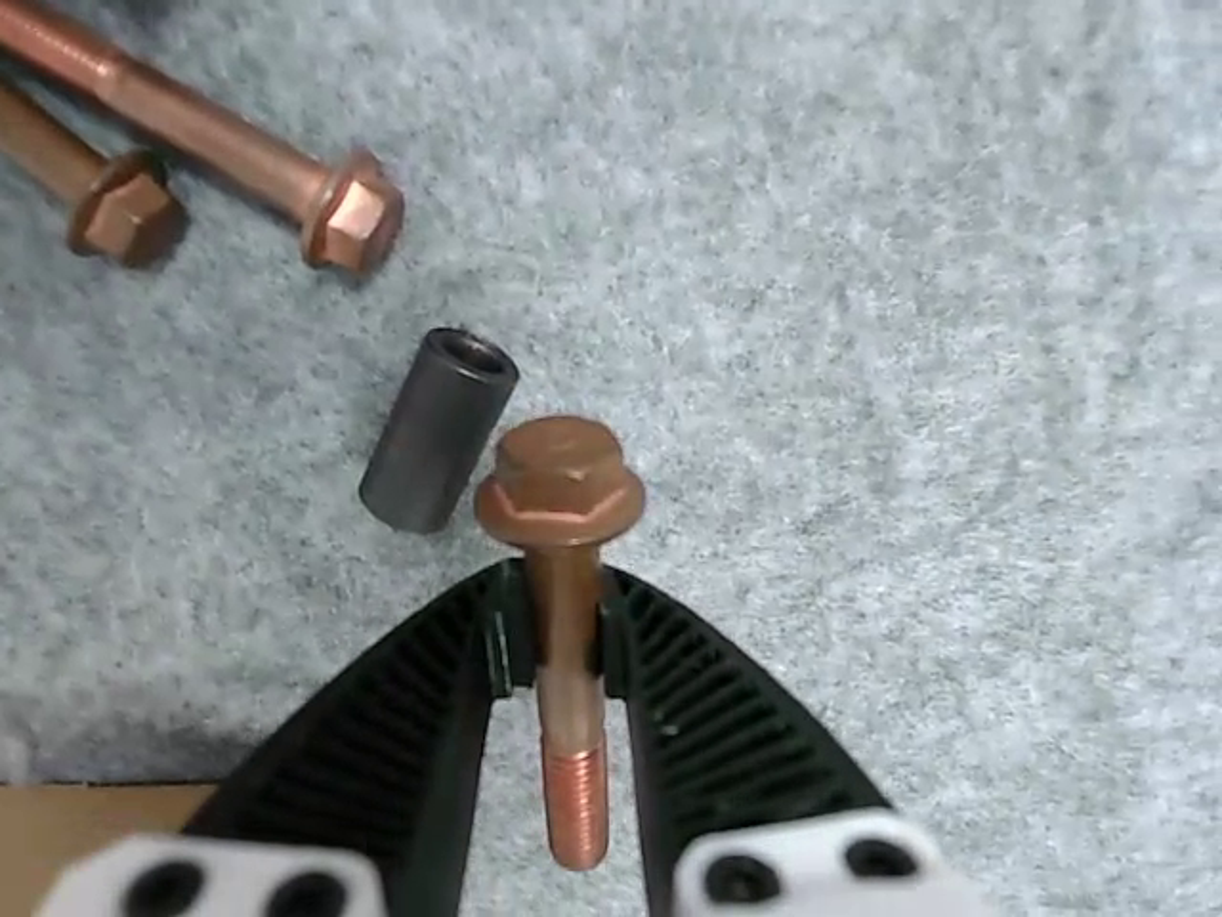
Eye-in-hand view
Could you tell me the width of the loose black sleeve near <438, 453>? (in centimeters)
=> 1.8 centimeters.
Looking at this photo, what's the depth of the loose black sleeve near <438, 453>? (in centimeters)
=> 15.6 centimeters.
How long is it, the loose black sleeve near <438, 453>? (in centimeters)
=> 3.8 centimeters.
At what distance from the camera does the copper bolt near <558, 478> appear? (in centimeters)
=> 10.9 centimeters.
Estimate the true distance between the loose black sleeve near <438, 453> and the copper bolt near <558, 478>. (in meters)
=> 0.053 meters.
